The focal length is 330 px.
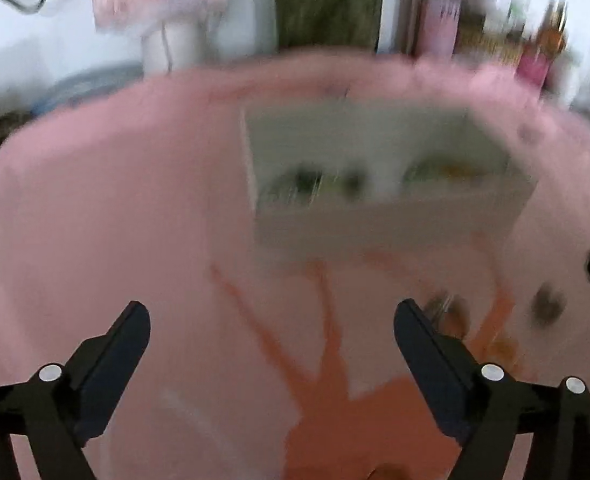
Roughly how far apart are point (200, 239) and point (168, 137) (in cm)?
11.8

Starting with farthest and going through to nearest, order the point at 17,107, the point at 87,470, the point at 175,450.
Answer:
the point at 17,107
the point at 175,450
the point at 87,470

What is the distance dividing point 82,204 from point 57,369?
179 mm

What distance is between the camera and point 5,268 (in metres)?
0.16

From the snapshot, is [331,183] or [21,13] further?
[21,13]

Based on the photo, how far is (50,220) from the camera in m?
0.19

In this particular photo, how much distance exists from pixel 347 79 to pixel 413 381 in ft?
0.93

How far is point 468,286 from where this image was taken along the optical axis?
17.7 centimetres

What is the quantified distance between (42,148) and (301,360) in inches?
10.99

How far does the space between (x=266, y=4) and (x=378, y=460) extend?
436 mm

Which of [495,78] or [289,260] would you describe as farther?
[495,78]

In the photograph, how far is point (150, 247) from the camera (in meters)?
0.18

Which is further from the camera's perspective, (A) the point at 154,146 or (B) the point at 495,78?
(B) the point at 495,78

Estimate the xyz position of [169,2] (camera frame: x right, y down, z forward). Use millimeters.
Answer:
(-106, -204, 217)

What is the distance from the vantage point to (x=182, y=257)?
182 millimetres

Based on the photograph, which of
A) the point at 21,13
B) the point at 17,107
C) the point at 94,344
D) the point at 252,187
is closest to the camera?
the point at 94,344

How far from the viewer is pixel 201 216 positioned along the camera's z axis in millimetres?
202

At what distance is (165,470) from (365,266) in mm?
147

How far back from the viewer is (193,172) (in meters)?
0.23

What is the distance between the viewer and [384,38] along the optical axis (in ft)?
1.27

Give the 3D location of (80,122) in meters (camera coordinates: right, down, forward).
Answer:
(-0.197, -0.106, 0.244)

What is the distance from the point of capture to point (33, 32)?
10.27 inches

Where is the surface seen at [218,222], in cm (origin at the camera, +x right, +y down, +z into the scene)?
(-4.7, -1.0, 20.0)
